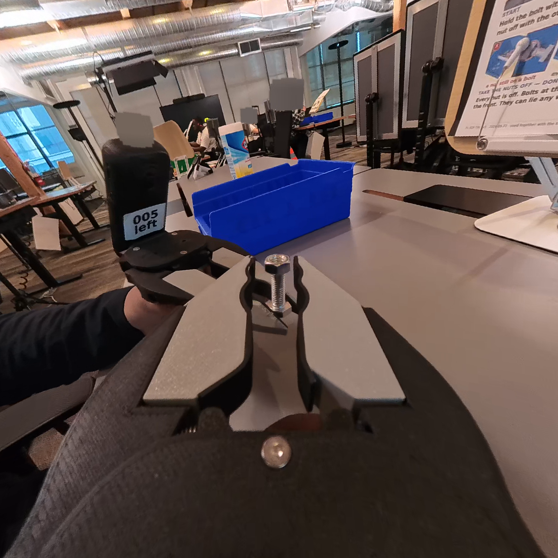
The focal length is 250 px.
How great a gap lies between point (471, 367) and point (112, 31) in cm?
663.6

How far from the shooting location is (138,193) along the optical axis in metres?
0.197

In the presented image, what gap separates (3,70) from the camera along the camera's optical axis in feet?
13.493

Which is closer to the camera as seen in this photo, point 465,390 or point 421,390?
point 421,390

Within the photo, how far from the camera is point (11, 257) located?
3925mm

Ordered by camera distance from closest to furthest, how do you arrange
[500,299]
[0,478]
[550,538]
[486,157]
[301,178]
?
[550,538], [500,299], [0,478], [301,178], [486,157]

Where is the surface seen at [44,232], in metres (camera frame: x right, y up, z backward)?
(-3.104, 0.608, -3.221)

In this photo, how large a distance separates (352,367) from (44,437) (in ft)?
5.339

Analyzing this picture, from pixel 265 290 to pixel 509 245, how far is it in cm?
33.9

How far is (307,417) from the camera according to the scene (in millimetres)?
187

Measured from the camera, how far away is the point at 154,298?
184mm

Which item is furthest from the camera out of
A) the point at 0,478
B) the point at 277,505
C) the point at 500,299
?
the point at 0,478

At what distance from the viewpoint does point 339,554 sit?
0.038 meters

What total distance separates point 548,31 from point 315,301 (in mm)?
375

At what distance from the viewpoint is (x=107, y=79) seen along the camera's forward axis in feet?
4.258

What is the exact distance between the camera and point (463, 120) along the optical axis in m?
0.326

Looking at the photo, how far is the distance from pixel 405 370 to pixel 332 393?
2.3cm

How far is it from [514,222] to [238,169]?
0.794m

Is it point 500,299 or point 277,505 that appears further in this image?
point 500,299

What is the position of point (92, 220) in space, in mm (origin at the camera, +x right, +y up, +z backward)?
(-3146, 986, -4117)

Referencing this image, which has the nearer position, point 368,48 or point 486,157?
point 368,48

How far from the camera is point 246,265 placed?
0.396ft

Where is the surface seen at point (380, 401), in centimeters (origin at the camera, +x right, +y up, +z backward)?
(2.6, -3.1, -6.3)
